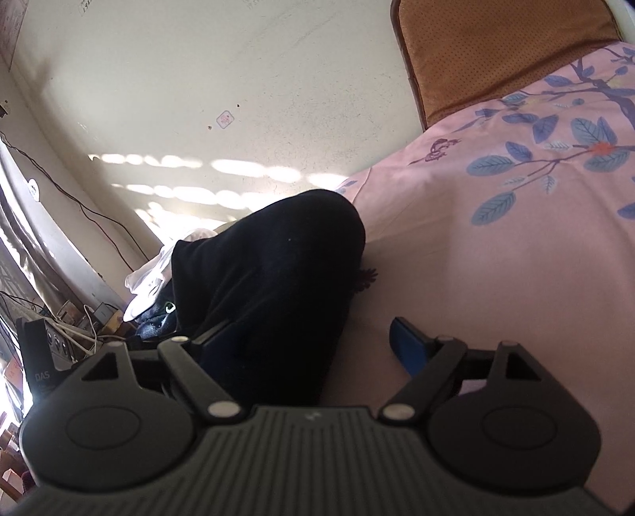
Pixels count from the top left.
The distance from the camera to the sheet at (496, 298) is 122 millimetres.
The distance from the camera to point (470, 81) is 296 millimetres.
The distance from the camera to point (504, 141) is 208 millimetres.
